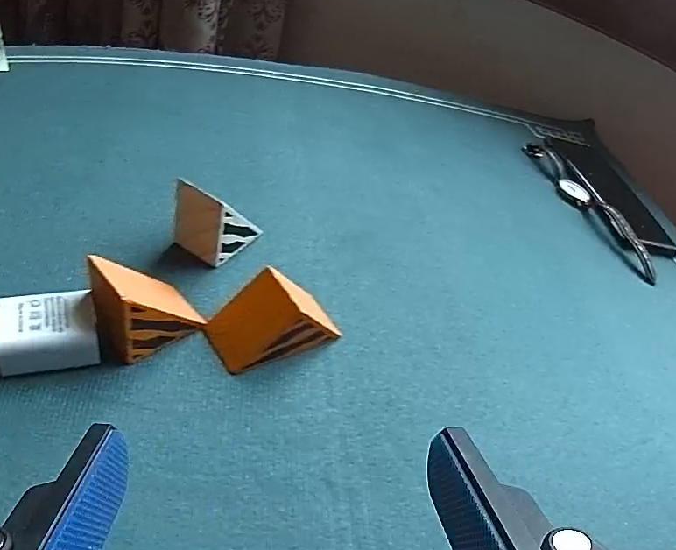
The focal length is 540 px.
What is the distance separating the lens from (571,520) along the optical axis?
204mm

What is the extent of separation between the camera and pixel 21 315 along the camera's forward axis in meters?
0.186

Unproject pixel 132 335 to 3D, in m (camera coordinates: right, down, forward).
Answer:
(-0.081, 0.024, 0.201)

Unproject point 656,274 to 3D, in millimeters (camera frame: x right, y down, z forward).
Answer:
(253, -2, 373)

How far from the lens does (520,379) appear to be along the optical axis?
0.859 feet

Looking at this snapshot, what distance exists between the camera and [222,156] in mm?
350

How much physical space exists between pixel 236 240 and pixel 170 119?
0.506ft

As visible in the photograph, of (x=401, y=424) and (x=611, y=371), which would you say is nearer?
(x=401, y=424)

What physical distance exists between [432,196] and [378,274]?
0.106 meters

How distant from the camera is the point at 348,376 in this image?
23.7cm

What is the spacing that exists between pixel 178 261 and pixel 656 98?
56.4cm

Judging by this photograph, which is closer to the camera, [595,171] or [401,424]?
[401,424]

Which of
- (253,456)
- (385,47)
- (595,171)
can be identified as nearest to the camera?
(253,456)

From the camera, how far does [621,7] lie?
0.498 m

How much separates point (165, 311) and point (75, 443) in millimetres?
65

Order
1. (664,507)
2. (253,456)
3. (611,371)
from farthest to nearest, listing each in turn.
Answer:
(611,371), (664,507), (253,456)

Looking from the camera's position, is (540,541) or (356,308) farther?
(356,308)

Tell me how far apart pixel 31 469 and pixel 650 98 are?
0.666m

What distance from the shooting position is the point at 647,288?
36.3 cm

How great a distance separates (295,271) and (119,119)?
19.3 cm

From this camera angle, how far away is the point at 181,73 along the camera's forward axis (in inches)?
17.35

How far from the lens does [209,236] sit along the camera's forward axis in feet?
0.841

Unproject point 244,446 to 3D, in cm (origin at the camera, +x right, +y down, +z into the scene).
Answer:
(-3.5, 6.6, 19.8)
